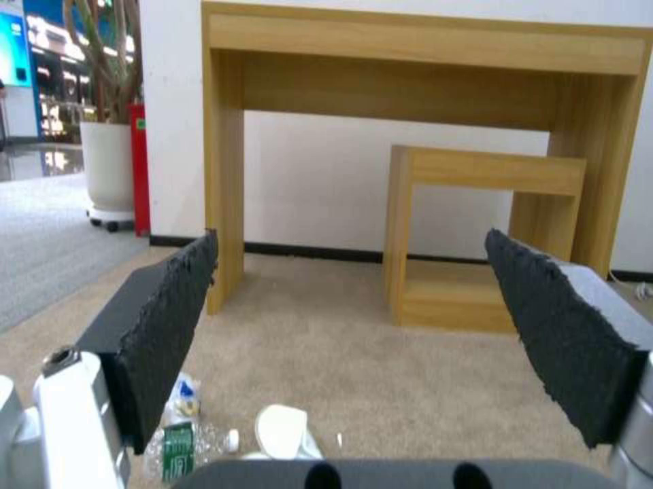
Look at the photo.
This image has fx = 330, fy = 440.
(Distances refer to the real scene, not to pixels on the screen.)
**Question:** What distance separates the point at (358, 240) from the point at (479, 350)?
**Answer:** 31.0 inches

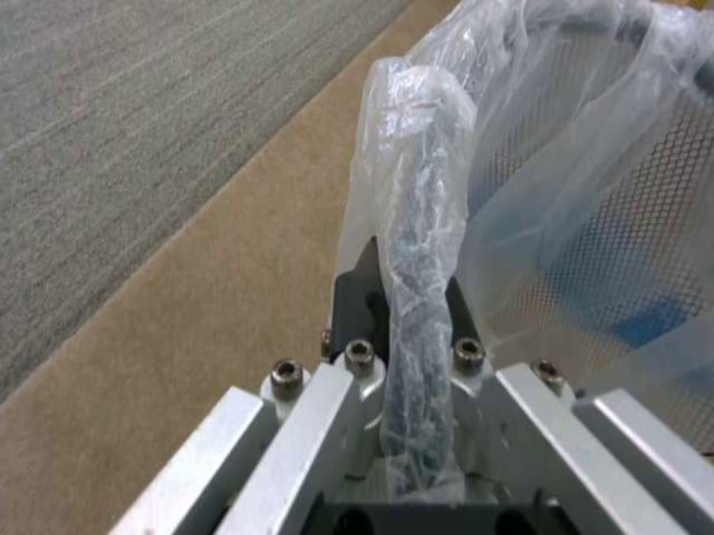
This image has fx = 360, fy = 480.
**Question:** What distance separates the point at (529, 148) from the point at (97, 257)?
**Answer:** 20.5 inches

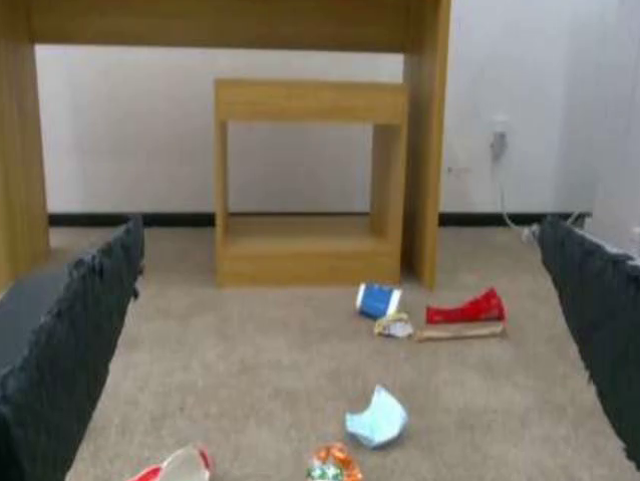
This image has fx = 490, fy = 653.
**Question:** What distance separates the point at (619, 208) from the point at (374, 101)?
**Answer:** 38.7 inches

